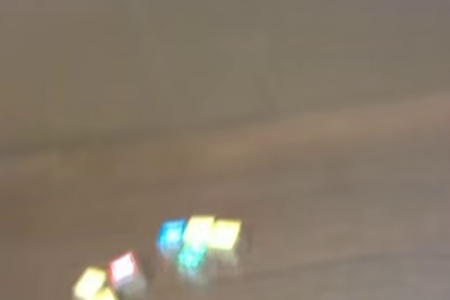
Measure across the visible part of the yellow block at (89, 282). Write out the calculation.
True span ~ 3.9 cm
Edge pixels: (75, 298), (102, 270)
Span in the image = sqrt((102 - 75)**2 + (298 - 270)**2) = 39 px
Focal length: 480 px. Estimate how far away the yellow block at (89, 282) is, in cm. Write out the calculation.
Distance from the camera = focal length * true span / span in the image = 480 * 3.9 / 39 = 48.0 cm
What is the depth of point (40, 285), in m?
0.580
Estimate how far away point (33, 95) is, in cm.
76.2
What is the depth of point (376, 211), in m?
0.484
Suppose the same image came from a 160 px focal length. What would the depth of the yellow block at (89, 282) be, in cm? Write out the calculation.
Distance from the camera = focal length * true span / span in the image = 160 * 3.9 / 39 = 16.0 cm
